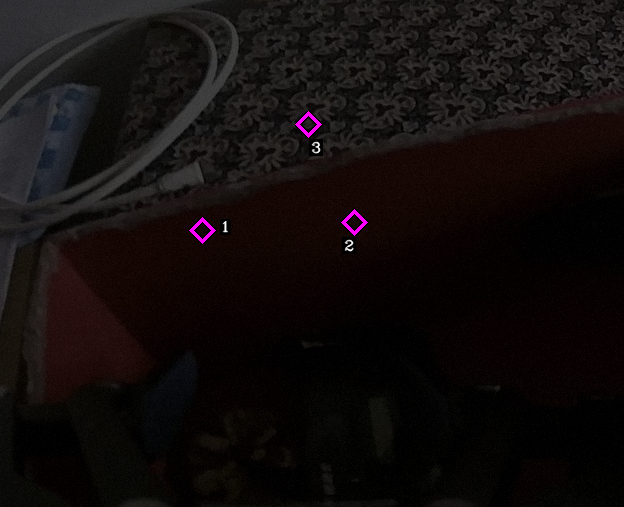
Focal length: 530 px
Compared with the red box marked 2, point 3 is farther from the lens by 18.2 centimeters.
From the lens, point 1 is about 15.8 centimeters away.
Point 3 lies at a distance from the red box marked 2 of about 19.9 centimeters.
